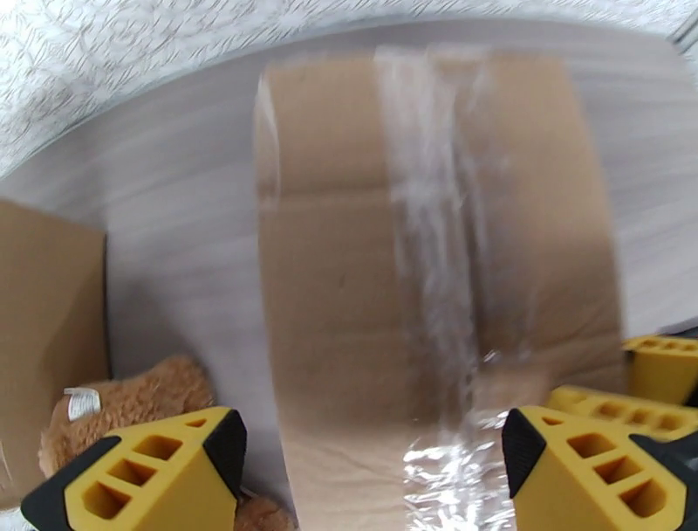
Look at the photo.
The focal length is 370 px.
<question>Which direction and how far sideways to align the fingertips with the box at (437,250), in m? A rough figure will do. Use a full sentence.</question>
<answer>For the fingers to line up with the box at (437,250), the hand should shift 0.02 m to the right.</answer>
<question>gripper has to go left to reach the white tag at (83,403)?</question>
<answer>yep</answer>
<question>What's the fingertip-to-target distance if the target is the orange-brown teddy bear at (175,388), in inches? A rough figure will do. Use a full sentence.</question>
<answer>The orange-brown teddy bear at (175,388) lies roughly 8 in from the fingertips.</answer>
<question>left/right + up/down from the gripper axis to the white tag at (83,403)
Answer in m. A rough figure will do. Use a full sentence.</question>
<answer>The alignment correction needed for the white tag at (83,403) in the gripper frame is 0.18 m to the left and 0.07 m down.</answer>
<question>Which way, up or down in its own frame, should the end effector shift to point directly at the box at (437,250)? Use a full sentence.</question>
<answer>In the gripper's frame, pointing straight at the box at (437,250) requires the gripper to move up.</answer>
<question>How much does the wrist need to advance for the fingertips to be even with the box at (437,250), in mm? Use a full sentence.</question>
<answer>The approach depth from the fingertips to the box at (437,250) is about 50 mm.</answer>
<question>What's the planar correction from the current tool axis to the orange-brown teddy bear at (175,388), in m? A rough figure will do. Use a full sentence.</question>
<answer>The alignment correction needed for the orange-brown teddy bear at (175,388) in the gripper frame is 0.14 m to the left and 0.10 m down.</answer>
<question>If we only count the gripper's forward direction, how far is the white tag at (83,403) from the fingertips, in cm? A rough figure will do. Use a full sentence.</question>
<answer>The remaining forward travel before the fingers are even with the white tag at (83,403) is 4 cm.</answer>
